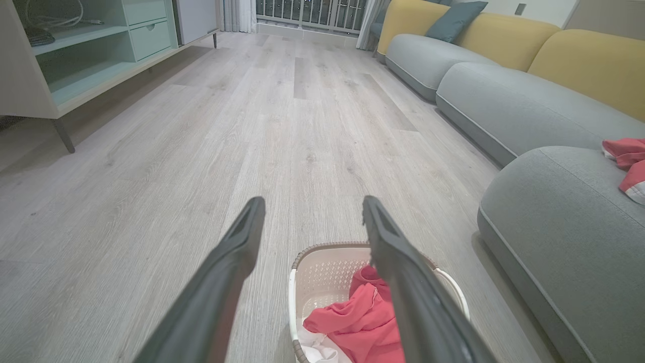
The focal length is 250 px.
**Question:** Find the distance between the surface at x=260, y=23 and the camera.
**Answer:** 365.3 centimeters

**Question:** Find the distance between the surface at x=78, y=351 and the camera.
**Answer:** 42.9 centimeters

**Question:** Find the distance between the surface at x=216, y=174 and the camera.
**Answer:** 88.8 centimeters

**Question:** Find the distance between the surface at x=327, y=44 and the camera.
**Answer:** 366.1 centimeters

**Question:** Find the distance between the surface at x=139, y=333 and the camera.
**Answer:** 46.9 centimeters

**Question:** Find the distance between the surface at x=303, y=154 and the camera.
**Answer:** 107.5 centimeters

